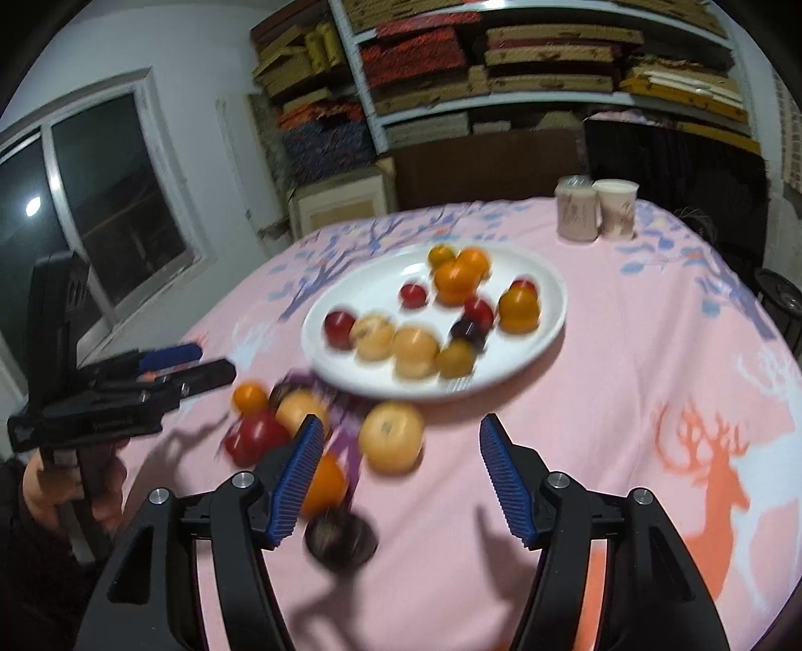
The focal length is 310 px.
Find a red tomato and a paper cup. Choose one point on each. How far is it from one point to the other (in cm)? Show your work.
Red tomato: pixel (477, 308), depth ≈ 26.2 cm
Paper cup: pixel (616, 195), depth ≈ 32.1 cm
Difference in the image plane ≈ 29.4 cm
Depth difference = 32.1 − 26.2 = 5.9 cm
Distance = √(difference in the image plane² + depth difference²) = √(29.4² + 5.9²) = 30.0 cm
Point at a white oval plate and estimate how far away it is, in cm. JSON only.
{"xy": [371, 288], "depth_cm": 37.3}
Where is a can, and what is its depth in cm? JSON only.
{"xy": [577, 225], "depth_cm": 37.0}
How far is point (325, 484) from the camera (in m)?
0.162
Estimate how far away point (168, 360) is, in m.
0.201
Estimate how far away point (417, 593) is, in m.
0.121
